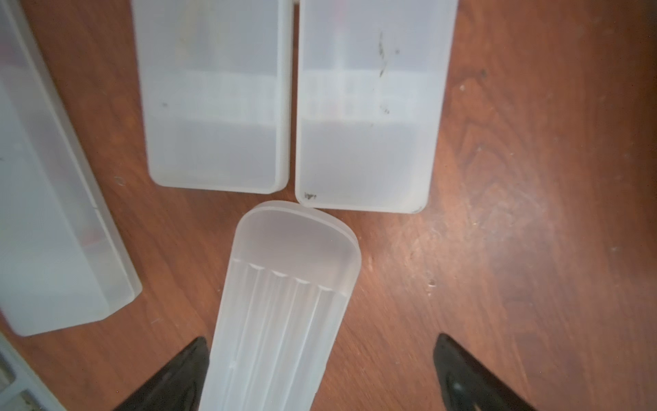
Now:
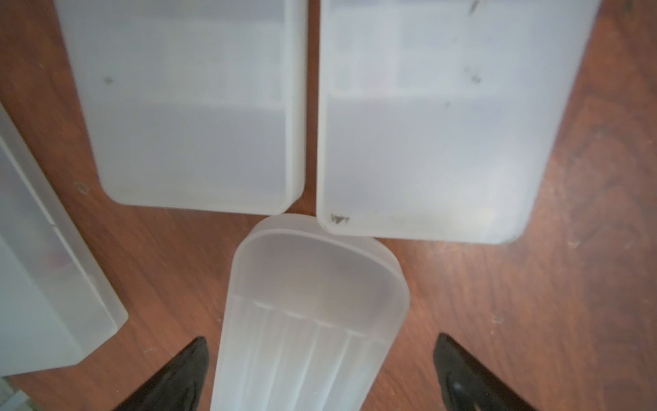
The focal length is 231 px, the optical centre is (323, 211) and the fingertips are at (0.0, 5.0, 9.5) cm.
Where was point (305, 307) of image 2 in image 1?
[288, 267]
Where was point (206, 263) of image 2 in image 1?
[211, 241]
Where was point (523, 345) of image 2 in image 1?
[453, 305]
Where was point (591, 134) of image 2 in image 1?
[475, 149]
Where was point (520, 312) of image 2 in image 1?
[447, 277]
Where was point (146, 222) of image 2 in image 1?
[167, 207]
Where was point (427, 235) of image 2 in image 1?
[365, 207]
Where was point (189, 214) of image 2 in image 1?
[201, 201]
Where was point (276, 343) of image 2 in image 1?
[265, 297]
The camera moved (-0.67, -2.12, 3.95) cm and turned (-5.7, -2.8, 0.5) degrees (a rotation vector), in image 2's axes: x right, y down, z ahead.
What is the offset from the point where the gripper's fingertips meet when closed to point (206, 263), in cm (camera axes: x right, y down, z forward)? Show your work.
Same point in image 1: (211, 241)
Lens distortion: small
Corrected for the turn = (211, 241) rotated by (5.7, 2.8, -0.5) degrees = (226, 218)
Shift in y = 218 − 263 = -45 px
Pixels from centre = 218 − 211 = 7 px
Depth = (focal length × move down − pixels from centre × move ahead) / shift = (231 × (-2.12) − 7 × 3.95) / (-45) = (-489.72 − 27.65) / (-45) = -517.37 / (-45) = 11.5 cm
Right of the camera ≈ -5.8 cm
Down from the camera ≈ 2.4 cm
Offset = (right, down, depth) − fingertips = (-5.8, 2.4, 11.5) − (0.0, 5.0, 9.5) = (-5.8, -2.6, 2.0) cm
Between the fingers? no
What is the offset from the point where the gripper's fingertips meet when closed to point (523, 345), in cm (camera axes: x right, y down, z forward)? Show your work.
Same point in image 1: (453, 305)
Lens distortion: small
Corrected for the turn = (453, 305) rotated by (5.7, 2.8, -0.5) degrees = (464, 280)
Shift in y = 280 − 345 = -65 px
Pixels from centre = 280 − 211 = 69 px
Depth = (focal length × move down − pixels from centre × move ahead) / shift = (231 × (-2.12) − 69 × 3.95) / (-65) = (-489.72 − 272.55) / (-65) = -762.27 / (-65) = 11.7 cm
Right of the camera ≈ 10.2 cm
Down from the camera ≈ 6.4 cm
Offset = (right, down, depth) − fingertips = (10.2, 6.4, 11.7) − (0.0, 5.0, 9.5) = (10.2, 1.4, 2.2) cm
Between the fingers? no
